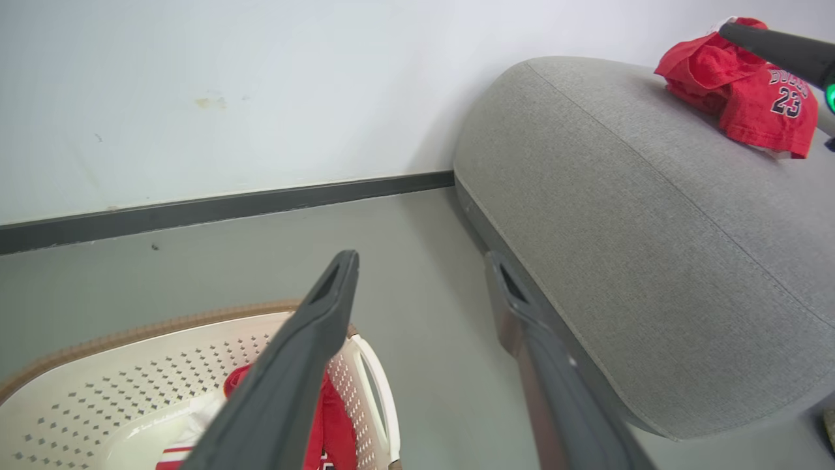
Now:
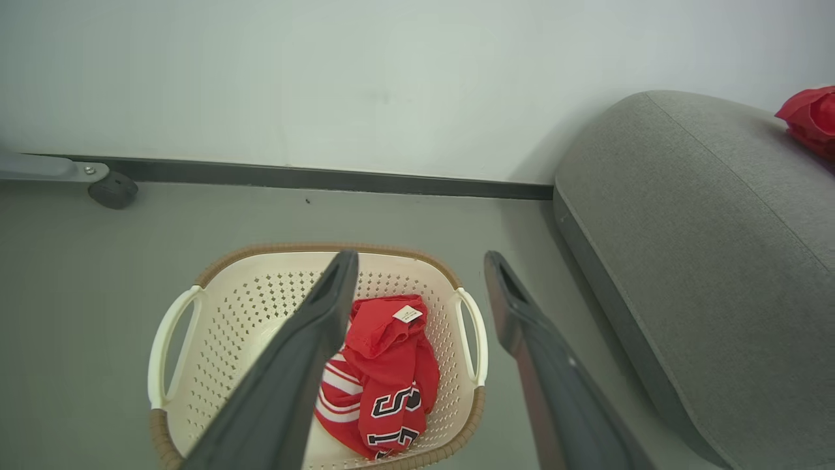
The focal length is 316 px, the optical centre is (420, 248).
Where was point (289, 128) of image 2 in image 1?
[99, 160]
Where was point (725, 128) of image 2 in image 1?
[609, 93]
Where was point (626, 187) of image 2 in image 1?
[522, 169]
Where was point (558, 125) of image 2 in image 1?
[444, 106]
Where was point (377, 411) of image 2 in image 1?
out of view
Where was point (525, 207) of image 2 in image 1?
[430, 199]
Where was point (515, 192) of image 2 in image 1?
[414, 184]
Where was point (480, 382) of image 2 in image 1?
[394, 456]
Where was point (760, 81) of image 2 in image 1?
[631, 35]
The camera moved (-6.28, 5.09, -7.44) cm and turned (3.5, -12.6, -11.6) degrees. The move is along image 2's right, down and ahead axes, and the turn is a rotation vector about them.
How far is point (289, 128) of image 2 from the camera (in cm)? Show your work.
Same point in image 1: (99, 160)
Lens distortion: too large to triangulate
Depth by eye ≈ 53.8 cm
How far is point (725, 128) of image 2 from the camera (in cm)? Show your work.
Same point in image 1: (609, 93)
Lens distortion: too large to triangulate
Depth by eye ≈ 43.0 cm
